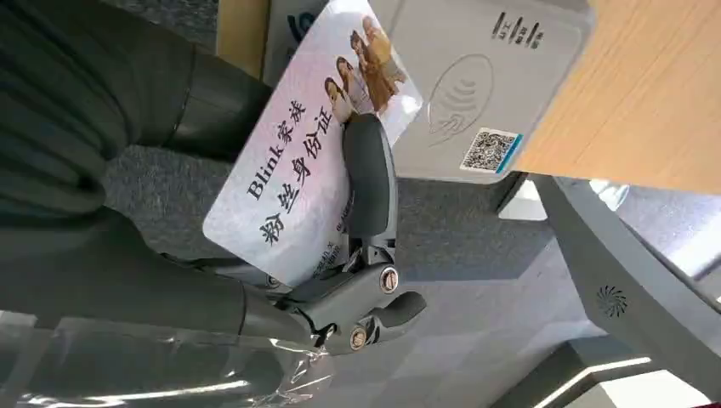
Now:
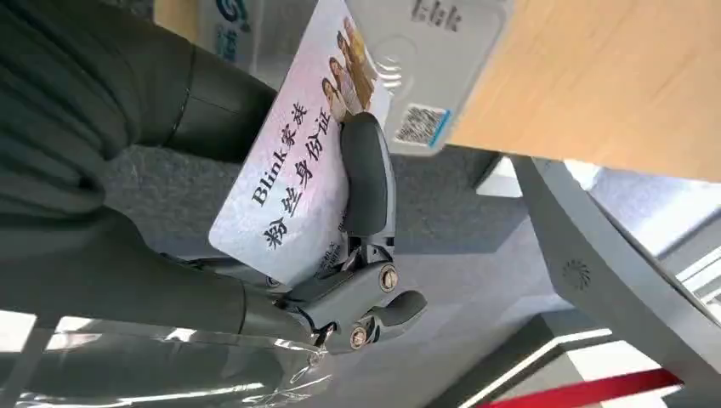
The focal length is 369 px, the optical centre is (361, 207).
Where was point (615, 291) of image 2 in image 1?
[657, 319]
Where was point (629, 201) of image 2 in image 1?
[658, 222]
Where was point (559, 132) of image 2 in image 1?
[620, 153]
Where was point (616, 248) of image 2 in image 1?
[653, 272]
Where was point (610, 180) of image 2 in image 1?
[638, 201]
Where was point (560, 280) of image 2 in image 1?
[593, 305]
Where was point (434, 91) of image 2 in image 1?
[508, 114]
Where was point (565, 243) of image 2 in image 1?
[597, 267]
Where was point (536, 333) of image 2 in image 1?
[566, 362]
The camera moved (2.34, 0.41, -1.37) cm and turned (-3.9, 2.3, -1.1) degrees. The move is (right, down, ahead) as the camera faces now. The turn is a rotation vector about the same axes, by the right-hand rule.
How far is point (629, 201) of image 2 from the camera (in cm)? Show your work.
In image 1: (658, 222)
Lens distortion: small
Without the rotation = (658, 222) rotated by (3.9, -2.3, 1.1) degrees = (634, 202)
Disparity in x = 634 - 629 = 5 px, too small to triangulate
Depth: about 220.8 cm
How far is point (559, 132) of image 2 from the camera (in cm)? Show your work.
In image 1: (620, 153)
Lens distortion: small
Without the rotation = (620, 153) rotated by (3.9, -2.3, 1.1) degrees = (603, 134)
Disparity in x = 603 - 559 = 44 px
Pixels from centre = 603 - 361 = 242 px
Depth = (focal length * move right - pixels from centre * move ahead) / disparity = (369 * 2.34 - 242 * (-1.37)) / 44 = (863.46 - (-331.54)) / 44 = 1195 / 44 = 27.2 cm
